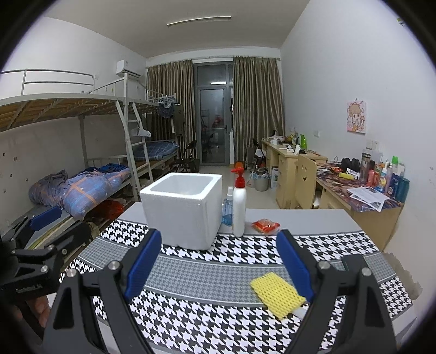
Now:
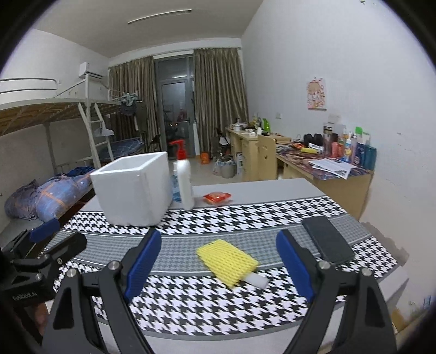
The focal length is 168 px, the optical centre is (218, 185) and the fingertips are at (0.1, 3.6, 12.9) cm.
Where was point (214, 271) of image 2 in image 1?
[266, 304]
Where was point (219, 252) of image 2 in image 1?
[271, 285]
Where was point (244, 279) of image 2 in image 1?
[292, 311]
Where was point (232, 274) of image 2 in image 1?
[283, 307]
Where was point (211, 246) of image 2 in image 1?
[263, 279]
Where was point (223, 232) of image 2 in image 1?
[273, 264]
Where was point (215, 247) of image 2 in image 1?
[268, 281]
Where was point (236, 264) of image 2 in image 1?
[287, 299]
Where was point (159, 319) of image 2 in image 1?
[214, 345]
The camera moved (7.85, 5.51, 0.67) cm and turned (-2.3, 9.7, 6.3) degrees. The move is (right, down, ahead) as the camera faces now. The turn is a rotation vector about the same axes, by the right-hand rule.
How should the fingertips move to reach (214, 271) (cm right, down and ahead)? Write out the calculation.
Match in image 1: (266, 304)
Lens distortion: too large to triangulate
Depth ≈ 26.0 cm
Right of the camera ≈ -0.6 cm
Down from the camera ≈ 14.8 cm
Offset = (right, down, depth) - fingertips = (-0.6, 14.8, 26.0) - (0.1, 3.6, 12.9) = (-0.7, 11.2, 13.1) cm
Between the fingers? no
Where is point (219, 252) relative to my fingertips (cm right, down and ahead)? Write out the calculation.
Match in image 1: (271, 285)
Lens distortion: too large to triangulate
Depth ≈ 29.0 cm
Right of the camera ≈ 0.2 cm
Down from the camera ≈ 12.3 cm
Offset = (right, down, depth) - fingertips = (0.2, 12.3, 29.0) - (0.1, 3.6, 12.9) = (0.1, 8.7, 16.1) cm
Between the fingers? no
